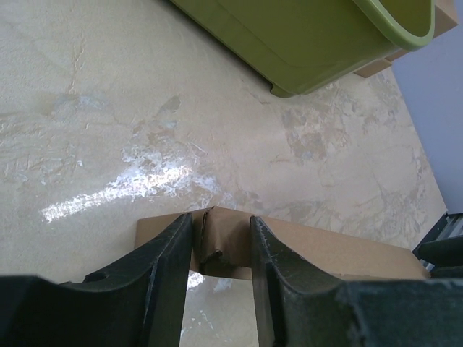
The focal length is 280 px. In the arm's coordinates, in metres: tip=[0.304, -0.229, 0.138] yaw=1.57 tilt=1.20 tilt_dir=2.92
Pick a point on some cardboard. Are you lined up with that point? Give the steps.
Cardboard: pixel (221, 253)
Where the gripper would land, going straight down: (220, 222)
Error right in the image ~ -0.005 m
Error up in the image ~ -0.016 m
Image right, in the arm's axes = (cos(yaw), sin(yaw)) = (cos(1.57), sin(1.57)) = (0.001, 1.000)
Image up, in the arm's axes = (-sin(yaw), cos(yaw)) = (-1.000, 0.001)
Move = error right * image right + error up * image up = -0.005 * (0.001, 1.000) + (-0.016) * (-1.000, 0.001) = (0.016, -0.005) m
Goal = tip + move = (0.304, -0.229) + (0.016, -0.005) = (0.320, -0.234) m
Distance to move = sqrt(0.016**2 + (-0.005)**2) = 0.017 m
Lined up (within 0.02 m)? 0.017 < 0.02, so yes
